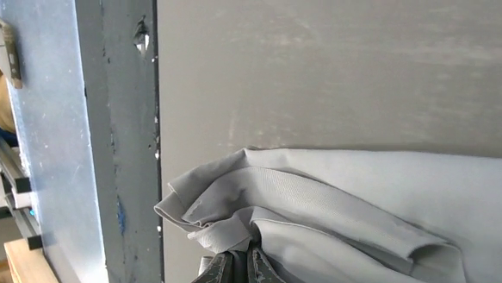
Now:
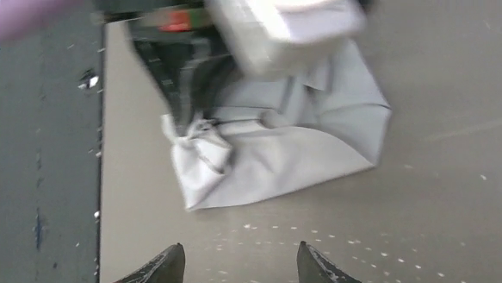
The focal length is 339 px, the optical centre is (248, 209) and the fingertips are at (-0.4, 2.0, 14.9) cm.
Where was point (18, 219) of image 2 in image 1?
[109, 202]
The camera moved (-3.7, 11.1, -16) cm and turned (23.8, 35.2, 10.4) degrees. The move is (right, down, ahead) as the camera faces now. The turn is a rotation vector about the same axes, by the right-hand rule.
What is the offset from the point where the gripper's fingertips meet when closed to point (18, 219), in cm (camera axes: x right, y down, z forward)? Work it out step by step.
Same point in image 1: (109, 202)
Lens distortion: small
Without the rotation = (109, 202) rotated by (-23.8, -35.2, -10.4) degrees = (-330, 498)
Parallax in x = -330 - 18 = -348 px
Pixels from centre = -330 - 248 = -578 px
Depth = (focal length * move right - pixels from centre * move ahead) / parallax = (339 * (-3.7) - (-578) * (-16)) / (-348) = (-1254.3 - 9248) / (-348) = -10502.3 / (-348) = 30.2 cm
Right of the camera ~ -20.8 cm
Down from the camera ~ 0.9 cm
Offset = (right, down, depth) - fingertips = (-20.8, 0.9, 30.2) - (-0.4, 2.0, 14.9) = (-20.4, -1.1, 15.3) cm
Would the fingertips close on that exact spot? no
